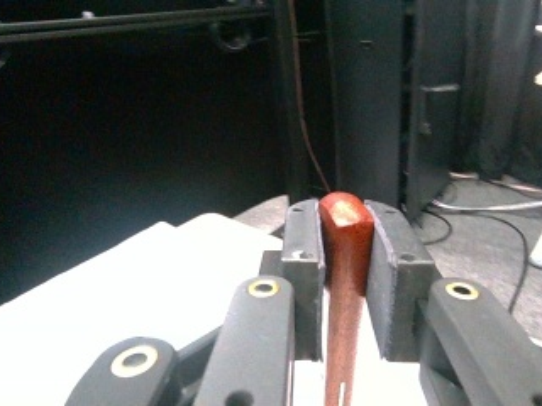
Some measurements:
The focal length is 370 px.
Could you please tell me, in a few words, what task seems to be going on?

Gripping a reddish-brown object

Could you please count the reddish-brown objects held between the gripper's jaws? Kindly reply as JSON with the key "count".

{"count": 1}

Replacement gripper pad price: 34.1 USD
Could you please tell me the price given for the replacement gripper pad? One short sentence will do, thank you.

The replacement gripper pad costs 34.1 USD.

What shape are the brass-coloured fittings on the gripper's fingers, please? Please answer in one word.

Round

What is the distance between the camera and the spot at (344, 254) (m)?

It's 0.09 meters away.

